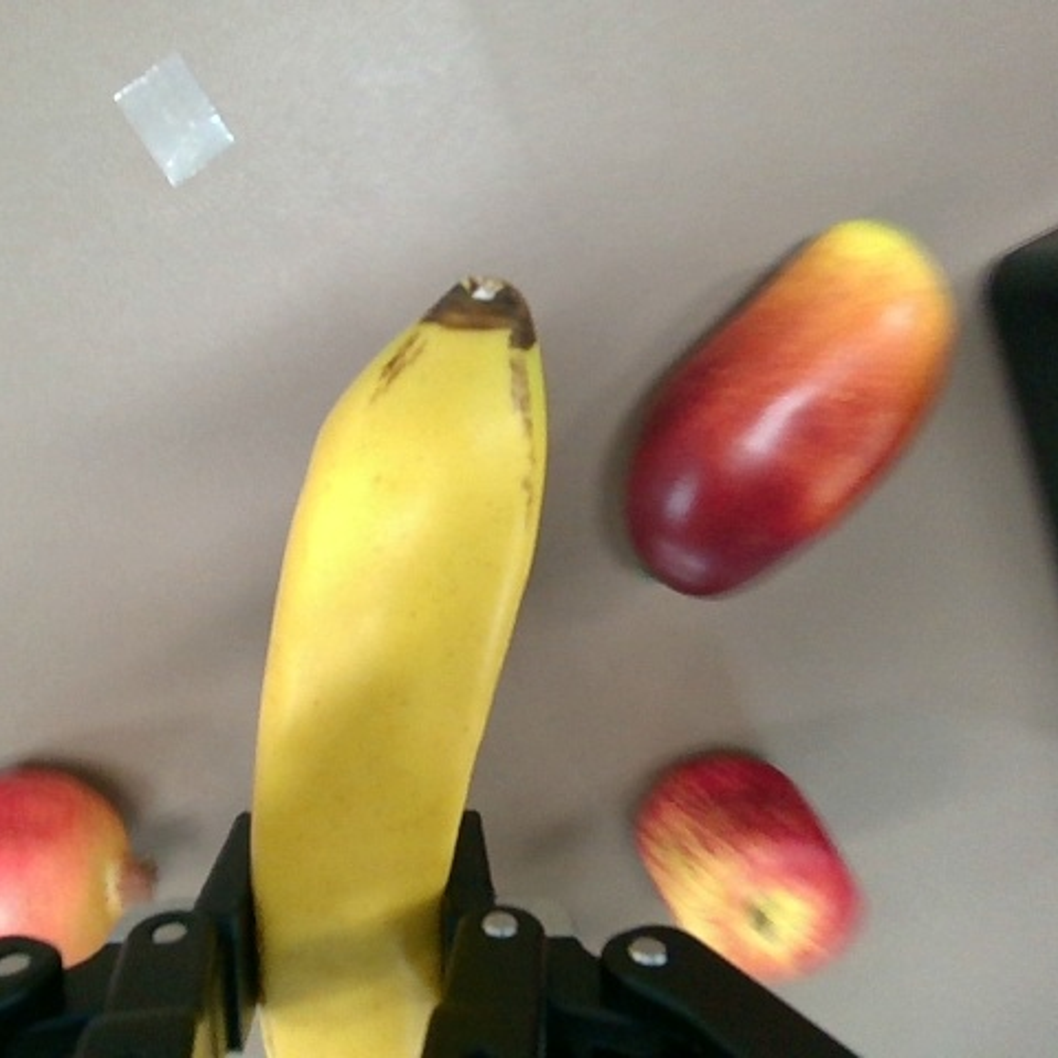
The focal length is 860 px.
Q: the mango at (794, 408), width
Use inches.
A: 2.5
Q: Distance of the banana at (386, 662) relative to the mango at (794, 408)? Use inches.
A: 6.5
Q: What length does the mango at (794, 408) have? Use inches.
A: 4.6
